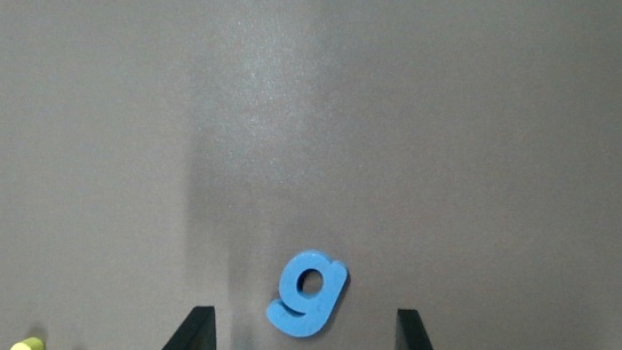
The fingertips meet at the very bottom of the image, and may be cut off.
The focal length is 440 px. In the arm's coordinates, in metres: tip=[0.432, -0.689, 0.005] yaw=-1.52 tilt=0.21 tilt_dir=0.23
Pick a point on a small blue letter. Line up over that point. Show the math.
Small blue letter: at (300, 313)
Going straight down, the gripper lands at: (306, 336)
Offset right in the picture ≈ -0.003 m
Offset up in the picture ≈ 0.008 m
Picture right, in the arm's axes = (cos(yaw), sin(yaw)) = (cos(-1.52), sin(-1.52)) = (0.051, -0.999)
Picture up, in the arm's axes = (-sin(yaw), cos(yaw)) = (0.999, 0.051)
Move = offset right · picture right + offset up · picture up = -0.003 · (0.051, -0.999) + 0.008 · (0.999, 0.051) = (0.008, 0.003) m
Target = tip + move = (0.432, -0.689) + (0.008, 0.003) = (0.440, -0.686) m
Distance to move = √(0.008² + 0.003²) = 0.009 m
Already lined up (within 0.02 m)? 0.009 < 0.02, so yes
